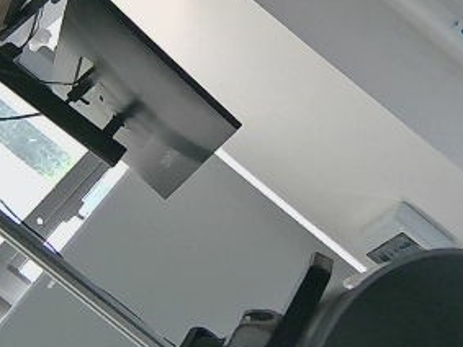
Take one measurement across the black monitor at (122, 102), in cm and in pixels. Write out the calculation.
Real span ≈ 30.8 cm
Edge pixels: (58, 43), (195, 169)
Span in the image = √((195 − 58)² + (169 − 43)²) = 186 px
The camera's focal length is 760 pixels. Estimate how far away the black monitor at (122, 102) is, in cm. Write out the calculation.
Depth = focal length × real span ÷ span in the image = 760 × 30.8 ÷ 186 = 125.8 cm
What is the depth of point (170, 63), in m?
1.07
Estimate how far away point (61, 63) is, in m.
1.32
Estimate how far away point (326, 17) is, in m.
2.54
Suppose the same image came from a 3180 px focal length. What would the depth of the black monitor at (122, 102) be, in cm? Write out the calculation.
Depth = focal length × real span ÷ span in the image = 3180 × 30.8 ÷ 186 = 526.6 cm
